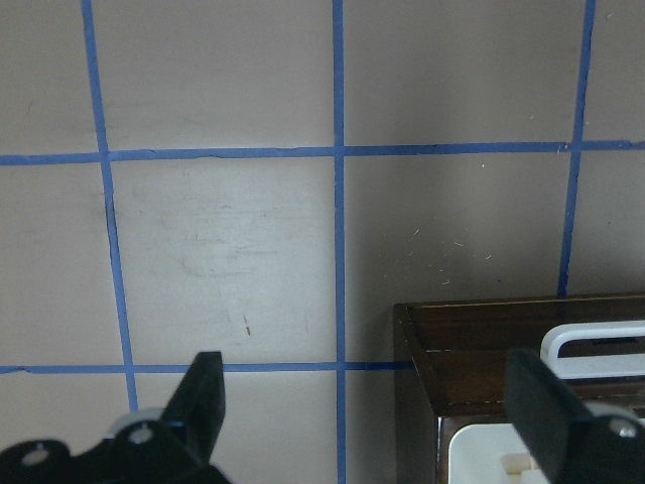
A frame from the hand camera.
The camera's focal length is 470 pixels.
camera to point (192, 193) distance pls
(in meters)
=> 0.487
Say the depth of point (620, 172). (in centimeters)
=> 48.0
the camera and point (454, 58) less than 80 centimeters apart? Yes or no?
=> Yes.
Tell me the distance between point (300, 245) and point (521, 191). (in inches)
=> 9.2
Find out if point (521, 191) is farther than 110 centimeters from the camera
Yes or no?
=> No.
